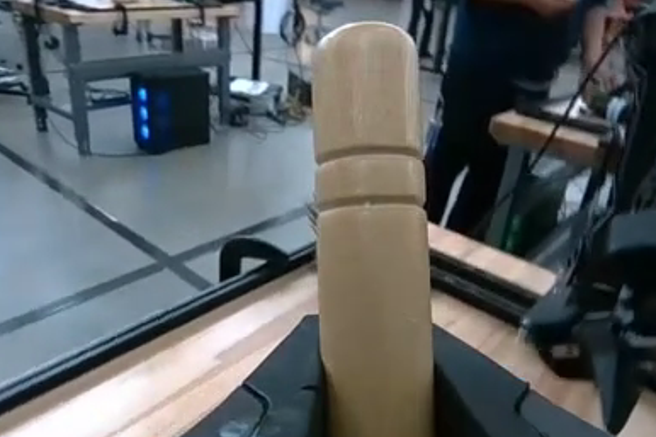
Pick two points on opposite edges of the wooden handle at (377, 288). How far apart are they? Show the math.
Real size: about 1.7 cm
Endpoints: (320, 291), (429, 287)
Apparent size = sqrt((429 - 320)^2 + (291 - 287)^2) = 109 px
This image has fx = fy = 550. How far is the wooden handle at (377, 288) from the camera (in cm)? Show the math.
Depth = focal length * real size / apparent size = 550 * 1.7 / 109 = 8.6 cm
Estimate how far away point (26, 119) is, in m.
3.837
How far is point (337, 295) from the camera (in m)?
0.083
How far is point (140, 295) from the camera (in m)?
2.210
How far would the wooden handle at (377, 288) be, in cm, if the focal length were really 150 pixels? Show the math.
Depth = focal length * real size / apparent size = 150 * 1.7 / 109 = 2.3 cm
